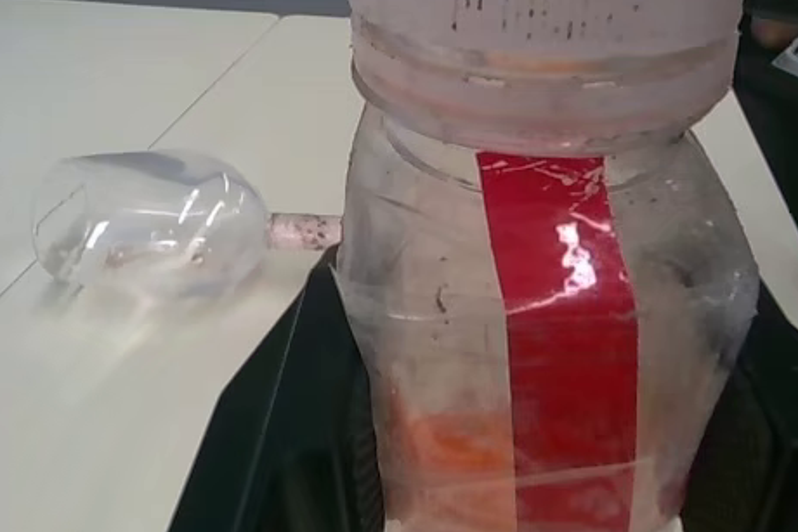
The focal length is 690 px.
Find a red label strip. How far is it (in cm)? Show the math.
Pixel: (554, 245)
Edges: (511, 379), (637, 368)
Size in pixels = sqrt((637 - 511)^2 + (379 - 368)^2) = 126 px
True size ≈ 1.1 cm
Distance = focal length * true size / size in pixels = 690 * 1.1 / 126 = 6.0 cm
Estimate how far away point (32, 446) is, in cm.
24.3
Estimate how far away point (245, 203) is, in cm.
29.0
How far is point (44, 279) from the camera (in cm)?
31.2
